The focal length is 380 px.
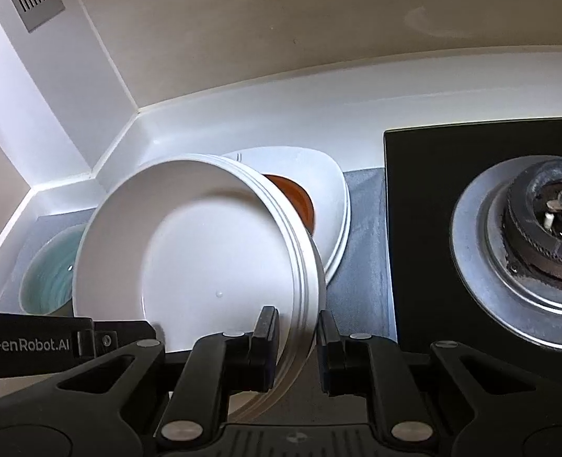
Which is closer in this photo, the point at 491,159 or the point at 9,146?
the point at 491,159

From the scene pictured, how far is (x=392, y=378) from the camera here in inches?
2.93

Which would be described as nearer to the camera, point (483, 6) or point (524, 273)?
point (524, 273)

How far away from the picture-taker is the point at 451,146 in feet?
1.282

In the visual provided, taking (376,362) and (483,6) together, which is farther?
(483,6)

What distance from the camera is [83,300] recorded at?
17.8 cm

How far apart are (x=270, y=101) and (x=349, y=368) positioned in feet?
1.597

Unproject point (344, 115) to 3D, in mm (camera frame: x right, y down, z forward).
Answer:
(82, -146, 495)

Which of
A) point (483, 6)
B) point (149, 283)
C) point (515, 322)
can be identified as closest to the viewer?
point (149, 283)

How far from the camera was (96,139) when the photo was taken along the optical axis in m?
0.508

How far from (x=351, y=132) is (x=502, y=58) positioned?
0.225 m

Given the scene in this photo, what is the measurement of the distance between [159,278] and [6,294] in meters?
0.423

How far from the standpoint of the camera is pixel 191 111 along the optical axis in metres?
0.566

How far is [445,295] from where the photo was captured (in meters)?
0.280

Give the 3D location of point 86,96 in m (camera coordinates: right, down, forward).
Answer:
(-0.273, -0.182, 0.486)

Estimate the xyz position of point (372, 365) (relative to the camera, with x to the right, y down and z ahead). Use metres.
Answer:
(0.020, 0.030, 0.082)

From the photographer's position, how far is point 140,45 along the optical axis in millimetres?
504

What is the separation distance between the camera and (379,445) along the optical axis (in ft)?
0.174

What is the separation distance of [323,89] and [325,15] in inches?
3.99

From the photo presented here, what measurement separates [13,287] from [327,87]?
1.675 ft

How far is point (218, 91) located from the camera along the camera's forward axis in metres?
0.538

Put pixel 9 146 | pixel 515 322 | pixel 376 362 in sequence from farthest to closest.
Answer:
pixel 9 146 > pixel 515 322 > pixel 376 362

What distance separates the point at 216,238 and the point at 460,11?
0.418 m
